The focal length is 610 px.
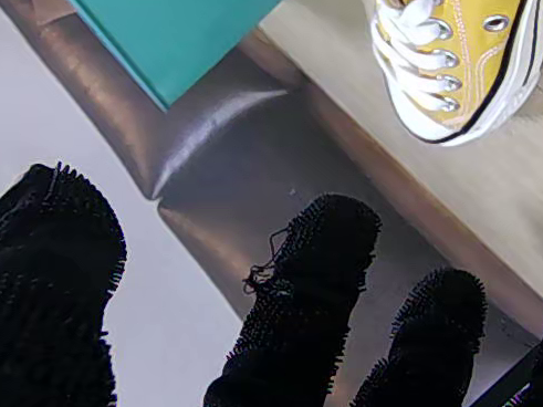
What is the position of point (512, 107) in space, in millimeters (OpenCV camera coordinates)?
(112, -44, 269)

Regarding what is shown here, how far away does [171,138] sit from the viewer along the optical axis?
0.69 metres

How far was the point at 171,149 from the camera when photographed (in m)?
0.69

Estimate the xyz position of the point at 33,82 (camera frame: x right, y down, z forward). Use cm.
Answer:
(-28.0, -14.5, 74.1)

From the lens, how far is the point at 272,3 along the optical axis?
1.505ft

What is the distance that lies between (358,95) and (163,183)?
9.54 inches

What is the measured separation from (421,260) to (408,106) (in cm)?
31.3

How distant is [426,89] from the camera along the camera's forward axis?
0.26 meters

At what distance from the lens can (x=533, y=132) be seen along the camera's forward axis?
0.32 metres

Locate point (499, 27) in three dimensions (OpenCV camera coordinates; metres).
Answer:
(0.080, -0.062, 0.204)

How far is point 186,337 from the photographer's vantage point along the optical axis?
0.62 meters

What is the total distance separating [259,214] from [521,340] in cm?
28.5

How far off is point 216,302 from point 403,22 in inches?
17.65

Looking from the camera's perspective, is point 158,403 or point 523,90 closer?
point 523,90

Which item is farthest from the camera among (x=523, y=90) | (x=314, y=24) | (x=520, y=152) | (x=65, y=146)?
(x=65, y=146)

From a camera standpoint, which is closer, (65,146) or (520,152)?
(520,152)

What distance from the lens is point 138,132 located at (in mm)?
703

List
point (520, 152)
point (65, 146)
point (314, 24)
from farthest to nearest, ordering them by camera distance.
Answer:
1. point (65, 146)
2. point (314, 24)
3. point (520, 152)

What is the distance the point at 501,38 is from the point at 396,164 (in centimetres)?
41.5

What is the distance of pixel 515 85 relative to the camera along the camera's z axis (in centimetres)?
25.1

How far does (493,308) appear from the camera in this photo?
53.6 centimetres

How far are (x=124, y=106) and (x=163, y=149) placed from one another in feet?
0.25
